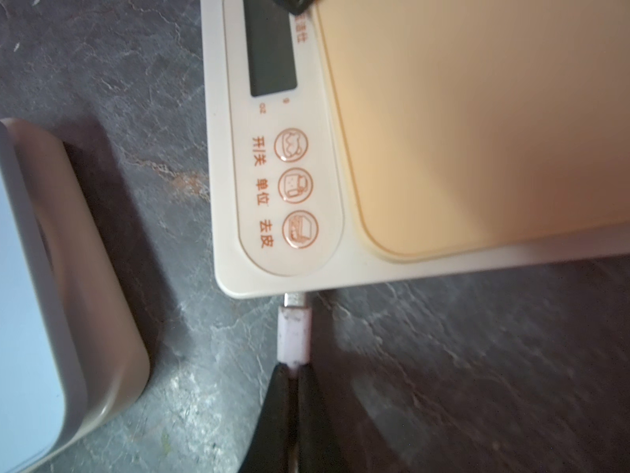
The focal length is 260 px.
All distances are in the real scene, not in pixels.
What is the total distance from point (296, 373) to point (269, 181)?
6.2cm

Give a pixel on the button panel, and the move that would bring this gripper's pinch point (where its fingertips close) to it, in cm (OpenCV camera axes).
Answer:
(297,187), offset (0.4, -6.5, -0.5)

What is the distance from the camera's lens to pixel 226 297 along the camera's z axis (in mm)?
108

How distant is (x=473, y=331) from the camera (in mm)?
103

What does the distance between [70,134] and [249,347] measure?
0.14 metres

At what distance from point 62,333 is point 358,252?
0.325 ft

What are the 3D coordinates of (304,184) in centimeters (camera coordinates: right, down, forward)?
(-0.4, -1.7, 9.0)

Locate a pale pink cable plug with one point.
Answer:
(294, 335)

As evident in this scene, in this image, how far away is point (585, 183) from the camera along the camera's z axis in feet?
0.26

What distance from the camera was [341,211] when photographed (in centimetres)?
8.6

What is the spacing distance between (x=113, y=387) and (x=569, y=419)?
15.4 cm

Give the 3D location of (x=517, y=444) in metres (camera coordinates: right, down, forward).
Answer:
(0.067, 0.064, 0.097)

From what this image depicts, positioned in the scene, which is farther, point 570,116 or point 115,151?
point 115,151

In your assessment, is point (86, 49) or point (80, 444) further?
point (86, 49)

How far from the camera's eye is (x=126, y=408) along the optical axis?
0.10m

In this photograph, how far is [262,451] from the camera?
0.201ft

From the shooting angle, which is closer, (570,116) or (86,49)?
(570,116)

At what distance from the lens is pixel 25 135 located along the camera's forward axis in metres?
0.10

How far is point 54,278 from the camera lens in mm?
85
